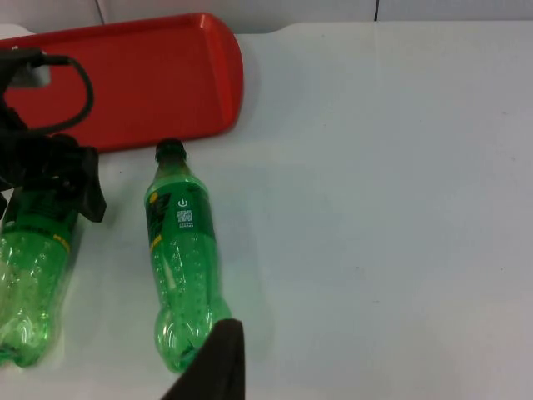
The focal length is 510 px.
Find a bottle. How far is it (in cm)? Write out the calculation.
Position in the image: (184, 257)
Endpoints: (150, 257), (217, 252)
Span in pixels = sqrt((217 - 150)**2 + (257 - 252)**2) = 67 px
Real span ~ 5.5 cm
Distance = focal length * real span / span in pixels = 510 * 5.5 / 67 = 41.9 cm
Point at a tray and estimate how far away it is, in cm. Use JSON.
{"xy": [165, 75], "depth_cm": 65.5}
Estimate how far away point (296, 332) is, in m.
0.42
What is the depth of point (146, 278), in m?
0.47
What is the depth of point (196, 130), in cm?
58.3
